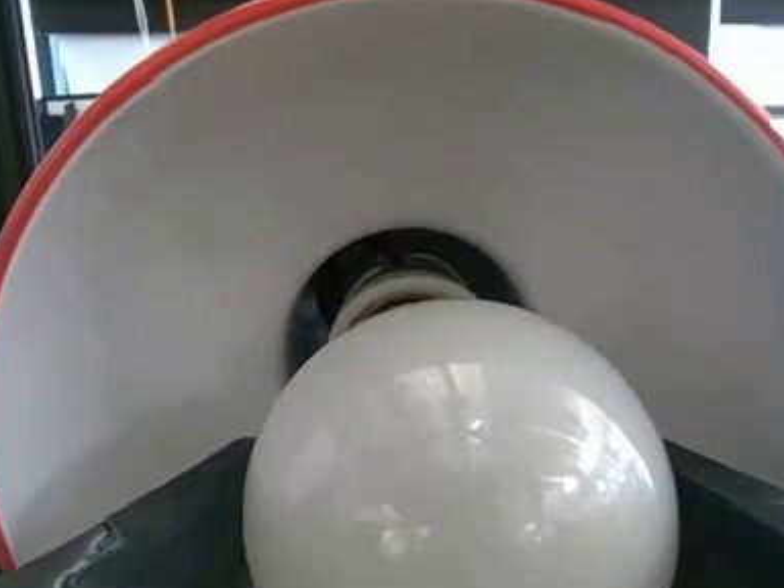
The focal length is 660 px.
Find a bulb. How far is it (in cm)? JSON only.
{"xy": [460, 517], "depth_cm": 7.4}
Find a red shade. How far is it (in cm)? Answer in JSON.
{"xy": [419, 248], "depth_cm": 12.5}
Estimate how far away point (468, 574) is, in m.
0.073
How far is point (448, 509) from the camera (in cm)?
7.4
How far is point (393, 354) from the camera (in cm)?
8.0
